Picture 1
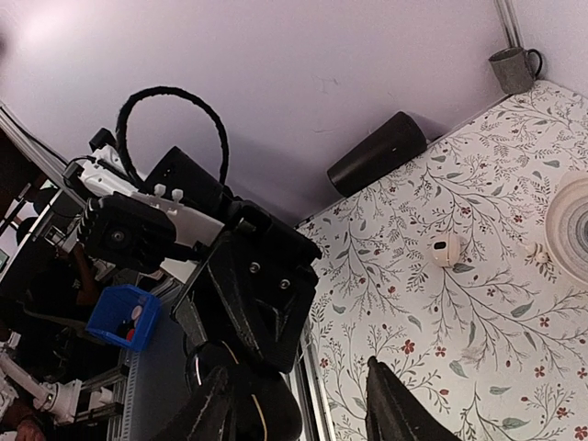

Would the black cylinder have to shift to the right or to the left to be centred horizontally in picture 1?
left
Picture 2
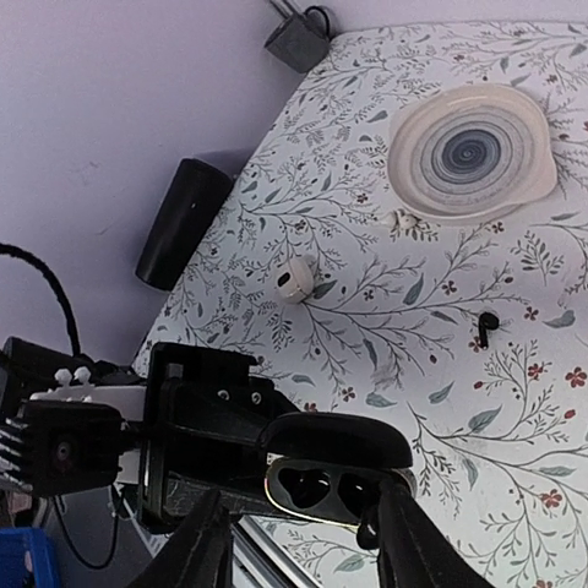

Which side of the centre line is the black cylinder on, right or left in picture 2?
left
